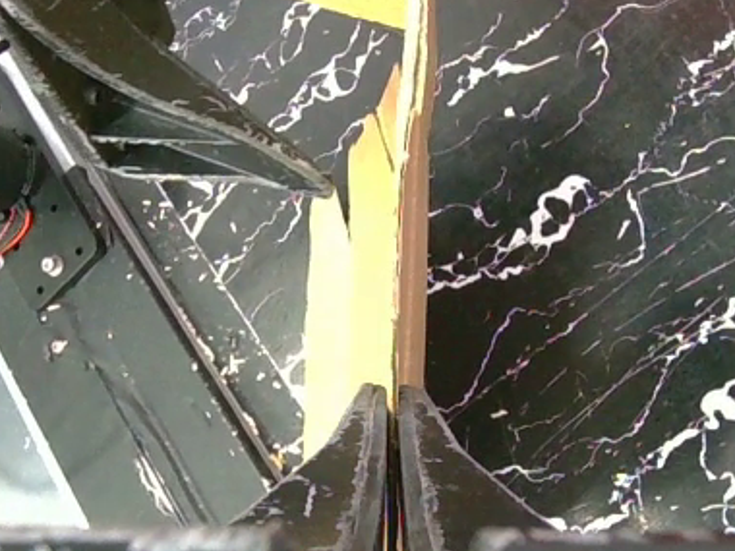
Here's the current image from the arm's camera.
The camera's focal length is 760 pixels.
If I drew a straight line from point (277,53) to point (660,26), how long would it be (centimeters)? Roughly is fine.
23cm or so.
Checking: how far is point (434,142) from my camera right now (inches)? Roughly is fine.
Close to 17in.
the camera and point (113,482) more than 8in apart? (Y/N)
Y.
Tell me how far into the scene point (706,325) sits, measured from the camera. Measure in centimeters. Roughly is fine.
Close to 36cm.
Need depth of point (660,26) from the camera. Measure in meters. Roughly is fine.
Close to 0.39m.
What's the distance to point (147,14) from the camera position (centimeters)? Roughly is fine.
Roughly 26cm from the viewpoint.
